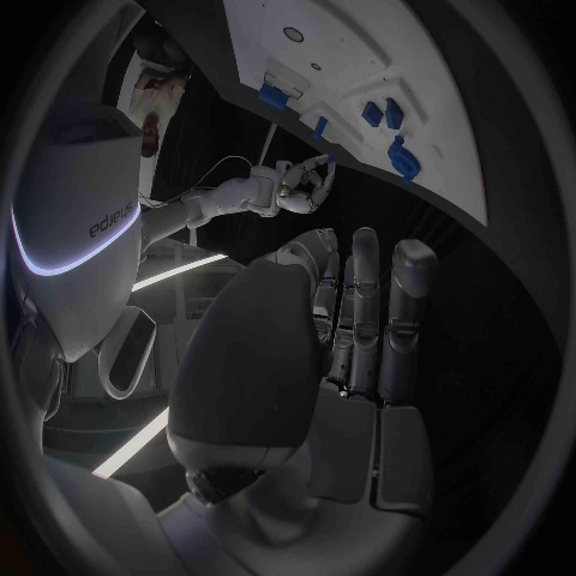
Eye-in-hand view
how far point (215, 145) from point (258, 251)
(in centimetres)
96.8
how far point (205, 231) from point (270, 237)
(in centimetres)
70.9
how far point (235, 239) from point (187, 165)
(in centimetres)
79.5
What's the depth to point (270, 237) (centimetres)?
163.2
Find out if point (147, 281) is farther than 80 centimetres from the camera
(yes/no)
yes
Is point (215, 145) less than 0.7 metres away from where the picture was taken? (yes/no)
no
